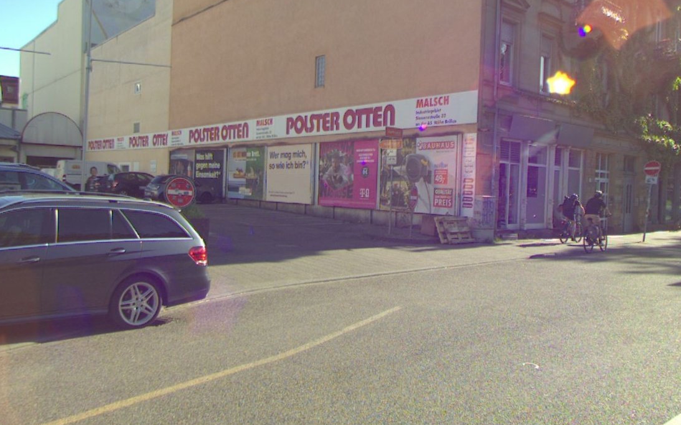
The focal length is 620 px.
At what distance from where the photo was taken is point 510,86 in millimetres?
20719

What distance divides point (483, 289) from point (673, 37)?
23.9 m

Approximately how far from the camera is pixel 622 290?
35.4ft

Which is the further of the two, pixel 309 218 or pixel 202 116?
pixel 202 116

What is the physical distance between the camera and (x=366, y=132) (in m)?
23.8

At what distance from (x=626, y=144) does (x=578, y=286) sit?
61.3 ft

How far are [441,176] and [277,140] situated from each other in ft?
34.1

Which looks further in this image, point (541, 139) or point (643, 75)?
point (643, 75)

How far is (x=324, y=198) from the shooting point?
25694mm

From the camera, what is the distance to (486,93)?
19.8 metres

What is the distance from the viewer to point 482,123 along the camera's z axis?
1972 cm

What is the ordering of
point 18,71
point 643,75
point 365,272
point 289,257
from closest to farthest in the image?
point 365,272, point 289,257, point 643,75, point 18,71

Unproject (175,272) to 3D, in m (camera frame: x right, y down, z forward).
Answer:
(-2.05, 0.72, 7.57)

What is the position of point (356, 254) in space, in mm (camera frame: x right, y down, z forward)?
(346, 930, 14545)

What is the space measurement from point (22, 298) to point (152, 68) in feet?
124

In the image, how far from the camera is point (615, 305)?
9330mm

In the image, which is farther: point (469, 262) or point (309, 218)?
point (309, 218)

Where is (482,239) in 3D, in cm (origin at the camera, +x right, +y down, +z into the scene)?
(430, 80, 1932)

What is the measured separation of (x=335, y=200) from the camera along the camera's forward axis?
82.1ft

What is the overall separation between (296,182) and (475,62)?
33.7 feet

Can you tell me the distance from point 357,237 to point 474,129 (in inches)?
208

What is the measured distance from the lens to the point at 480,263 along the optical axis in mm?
14439

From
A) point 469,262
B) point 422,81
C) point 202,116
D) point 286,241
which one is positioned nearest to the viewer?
point 469,262
